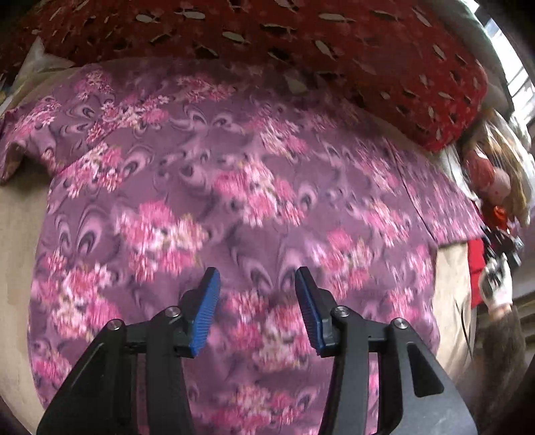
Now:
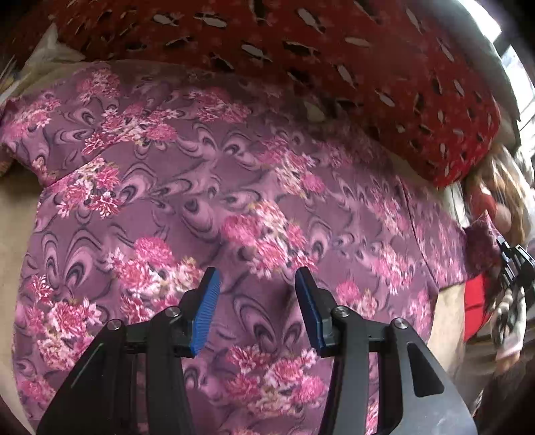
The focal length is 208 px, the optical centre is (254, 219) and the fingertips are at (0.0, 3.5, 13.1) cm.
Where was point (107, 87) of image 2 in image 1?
[102, 85]
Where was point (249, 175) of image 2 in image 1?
[236, 141]
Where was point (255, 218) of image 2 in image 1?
[243, 175]
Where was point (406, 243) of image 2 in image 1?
[399, 200]
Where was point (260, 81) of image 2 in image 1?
[242, 63]
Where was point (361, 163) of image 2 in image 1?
[346, 127]
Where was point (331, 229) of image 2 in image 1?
[318, 184]
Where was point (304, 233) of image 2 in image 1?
[292, 187]
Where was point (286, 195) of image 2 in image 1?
[272, 156]
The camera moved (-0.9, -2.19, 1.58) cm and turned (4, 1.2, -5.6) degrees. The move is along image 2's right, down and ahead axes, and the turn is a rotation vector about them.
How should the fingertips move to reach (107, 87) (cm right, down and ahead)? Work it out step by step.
Match in image 1: (102, 85)
Lens distortion: too large to triangulate
Depth ≈ 14.5 cm
Right of the camera ≈ -15.7 cm
Down from the camera ≈ -14.0 cm
Offset = (right, down, depth) − fingertips = (-15.7, -14.0, 14.5) − (0.0, 3.5, 13.1) = (-15.7, -17.5, 1.4) cm
Would the fingertips close on that exact spot? no
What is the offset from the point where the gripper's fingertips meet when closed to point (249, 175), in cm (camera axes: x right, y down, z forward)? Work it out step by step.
Match in image 1: (236, 141)
Lens distortion: too large to triangulate
Depth ≈ 15.5 cm
Right of the camera = (x − centre x) × depth / focal length = (249 − 254) × 15.5 / 208 = -0.4 cm
Down from the camera = (y − centre y) × depth / focal length = (175 − 219) × 15.5 / 208 = -3.3 cm
Offset = (right, down, depth) − fingertips = (-0.4, -3.3, 15.5) − (0.0, 3.5, 13.1) = (-0.4, -6.8, 2.4) cm
Would the fingertips close on that exact spot? no
